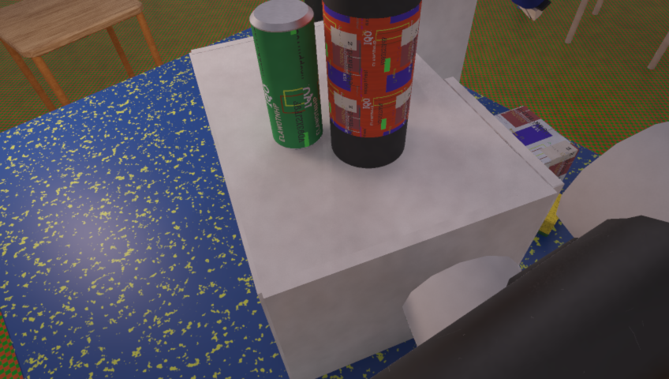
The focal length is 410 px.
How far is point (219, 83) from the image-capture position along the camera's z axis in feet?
1.67

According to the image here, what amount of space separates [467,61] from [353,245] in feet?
6.21

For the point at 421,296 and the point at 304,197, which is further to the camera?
the point at 304,197

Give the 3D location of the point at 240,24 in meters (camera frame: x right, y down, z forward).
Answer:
(-0.537, -0.941, 2.344)

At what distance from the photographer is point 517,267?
0.32 meters

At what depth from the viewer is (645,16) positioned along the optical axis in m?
2.22

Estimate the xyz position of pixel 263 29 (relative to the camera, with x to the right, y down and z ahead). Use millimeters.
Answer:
(-56, -126, 326)

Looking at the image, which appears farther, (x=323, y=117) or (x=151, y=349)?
(x=151, y=349)

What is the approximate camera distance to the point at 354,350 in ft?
1.53

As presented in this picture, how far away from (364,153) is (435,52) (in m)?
0.42

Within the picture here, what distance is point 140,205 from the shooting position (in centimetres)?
67.3

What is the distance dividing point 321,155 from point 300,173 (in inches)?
1.25

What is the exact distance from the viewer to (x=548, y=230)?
1.936 feet

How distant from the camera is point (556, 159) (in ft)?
2.00

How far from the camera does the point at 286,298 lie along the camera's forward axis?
0.33 metres

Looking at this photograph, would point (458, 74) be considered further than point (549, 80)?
No

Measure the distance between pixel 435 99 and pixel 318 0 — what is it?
0.61 metres

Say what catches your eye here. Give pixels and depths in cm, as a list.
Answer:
- can [289, 70]: 35.0 cm
